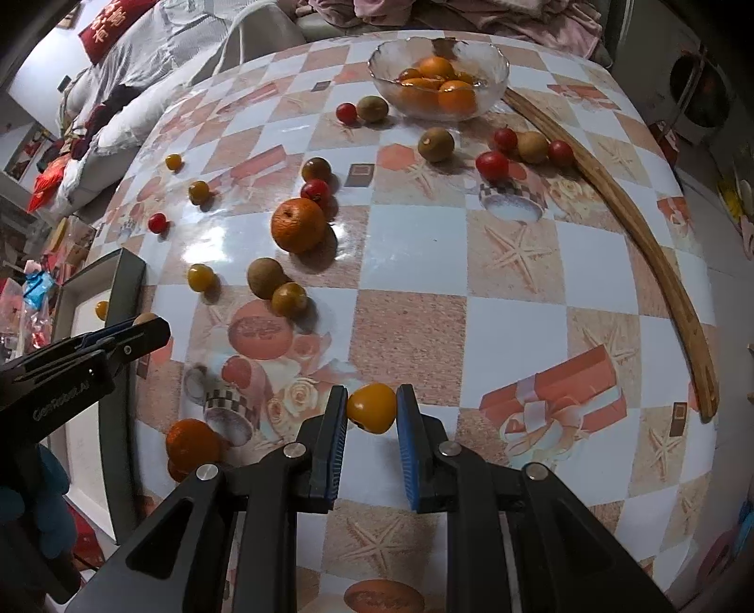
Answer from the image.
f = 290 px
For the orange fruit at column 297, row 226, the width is 4 centimeters.
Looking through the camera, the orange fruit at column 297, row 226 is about 17 centimeters away.
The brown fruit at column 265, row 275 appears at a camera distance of 17 centimeters.
